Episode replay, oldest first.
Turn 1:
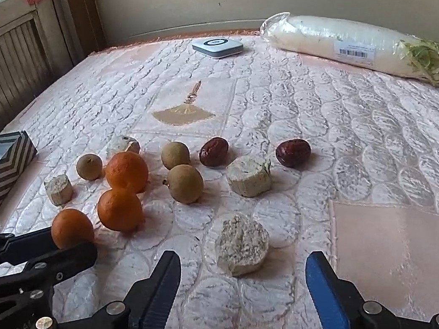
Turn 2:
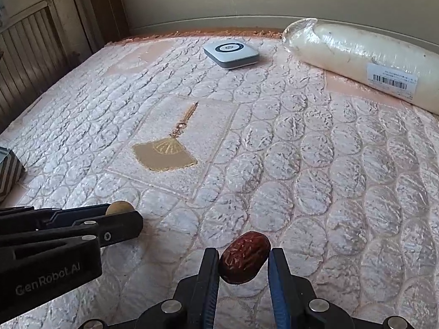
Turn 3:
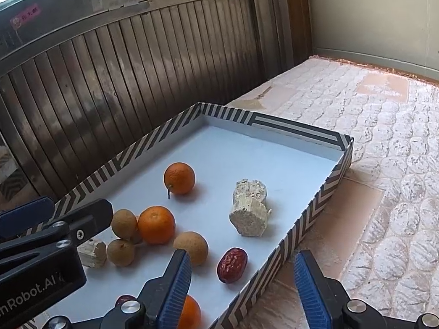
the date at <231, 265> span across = 20 mm
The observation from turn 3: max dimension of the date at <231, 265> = 28 mm
